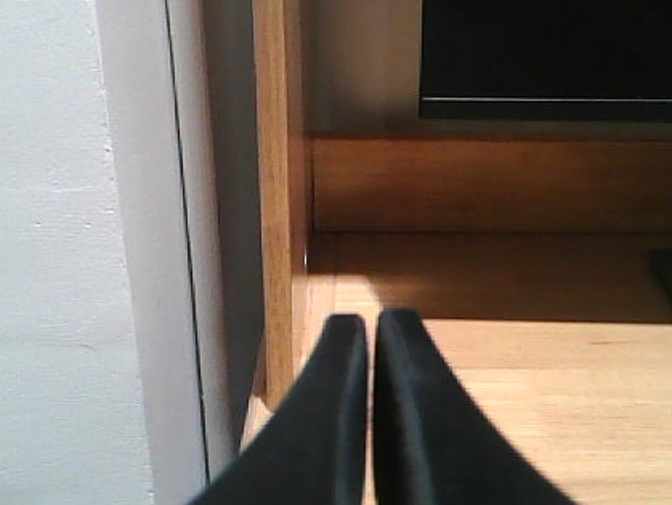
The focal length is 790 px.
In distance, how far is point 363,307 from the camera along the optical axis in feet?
1.830

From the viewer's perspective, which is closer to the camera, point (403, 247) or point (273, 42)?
point (273, 42)

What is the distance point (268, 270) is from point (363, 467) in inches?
13.18

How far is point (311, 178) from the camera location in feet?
1.956

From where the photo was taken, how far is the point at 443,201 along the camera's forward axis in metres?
0.636

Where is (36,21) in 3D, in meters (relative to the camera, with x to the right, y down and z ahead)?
(-0.134, -0.104, 0.355)

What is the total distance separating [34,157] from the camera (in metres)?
0.388

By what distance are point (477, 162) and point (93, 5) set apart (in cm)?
34.7

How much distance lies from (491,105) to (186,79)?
177mm

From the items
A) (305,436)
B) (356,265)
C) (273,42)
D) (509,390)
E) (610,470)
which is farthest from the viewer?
(356,265)

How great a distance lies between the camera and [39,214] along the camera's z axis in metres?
0.403

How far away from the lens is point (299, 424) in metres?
0.087

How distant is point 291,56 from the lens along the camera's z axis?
14.80 inches

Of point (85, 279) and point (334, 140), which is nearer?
point (85, 279)

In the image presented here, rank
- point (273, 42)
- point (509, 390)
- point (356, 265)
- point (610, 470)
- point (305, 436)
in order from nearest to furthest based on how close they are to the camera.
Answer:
1. point (305, 436)
2. point (273, 42)
3. point (610, 470)
4. point (509, 390)
5. point (356, 265)

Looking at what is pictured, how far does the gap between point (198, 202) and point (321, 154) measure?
151 millimetres

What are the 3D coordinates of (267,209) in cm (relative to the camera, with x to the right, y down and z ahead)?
(-3.5, -2.2, 40.2)

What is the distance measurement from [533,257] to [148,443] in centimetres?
31.0

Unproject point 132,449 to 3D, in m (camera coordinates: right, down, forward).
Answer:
(-0.116, 0.112, 0.477)

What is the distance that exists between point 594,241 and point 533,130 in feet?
0.334

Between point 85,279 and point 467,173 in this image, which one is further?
point 467,173

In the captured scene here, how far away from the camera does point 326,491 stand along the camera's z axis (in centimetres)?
7.5

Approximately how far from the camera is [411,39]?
60.8cm
